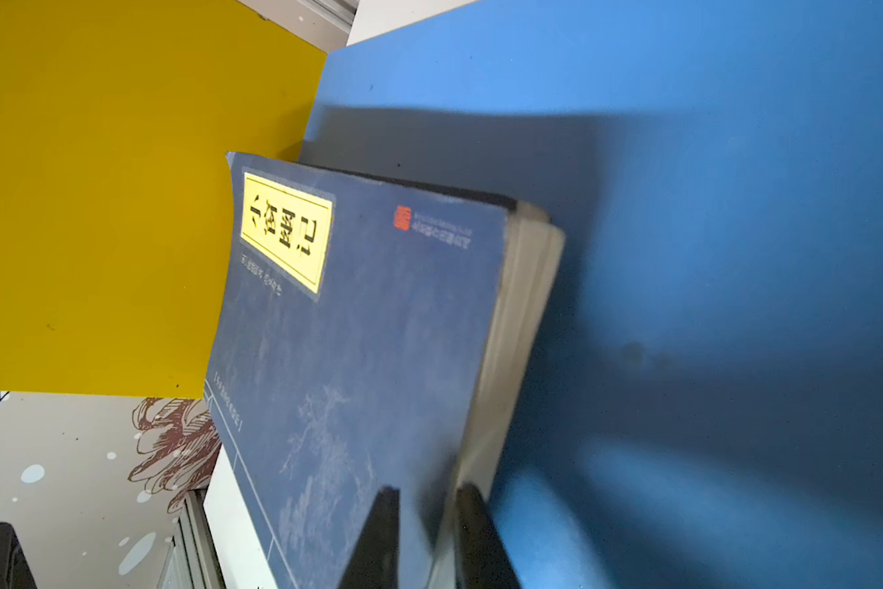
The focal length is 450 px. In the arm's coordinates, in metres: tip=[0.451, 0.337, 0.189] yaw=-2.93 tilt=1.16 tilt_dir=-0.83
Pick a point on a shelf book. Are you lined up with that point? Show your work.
Shelf book: at (358, 341)
Where the gripper would land if lowered vertically: (435, 506)
Offset right in the picture ≈ -0.028 m
Offset up in the picture ≈ 0.039 m
Picture right, in the arm's axes = (cos(yaw), sin(yaw)) = (cos(-2.93), sin(-2.93)) = (-0.978, -0.210)
Picture up, in the arm's axes = (-sin(yaw), cos(yaw)) = (0.210, -0.978)
Move = offset right × picture right + offset up × picture up = -0.028 × (-0.978, -0.210) + 0.039 × (0.210, -0.978) = (0.036, -0.032) m
Goal = tip + move = (0.451, 0.337) + (0.036, -0.032) = (0.487, 0.305) m
Length of the move = √(0.036² + (-0.032)²) = 0.048 m
Lined up (within 0.02 m)? 0.048 ≥ 0.02, so no
